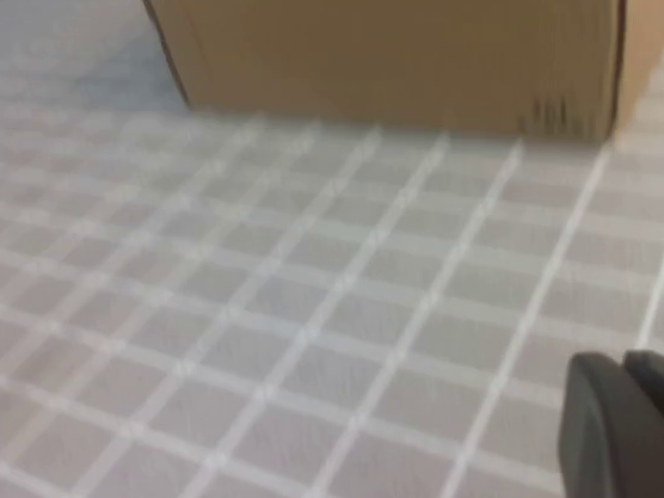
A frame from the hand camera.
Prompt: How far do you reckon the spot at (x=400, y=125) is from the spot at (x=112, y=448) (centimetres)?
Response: 27 centimetres.

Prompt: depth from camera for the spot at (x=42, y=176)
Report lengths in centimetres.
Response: 52 centimetres.

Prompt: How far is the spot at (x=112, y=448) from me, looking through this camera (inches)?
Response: 12 inches.

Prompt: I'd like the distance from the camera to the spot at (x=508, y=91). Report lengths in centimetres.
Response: 42 centimetres.

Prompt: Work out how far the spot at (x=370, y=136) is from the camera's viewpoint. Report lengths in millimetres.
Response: 475 millimetres.

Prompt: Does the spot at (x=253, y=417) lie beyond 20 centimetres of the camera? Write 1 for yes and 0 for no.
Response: 1

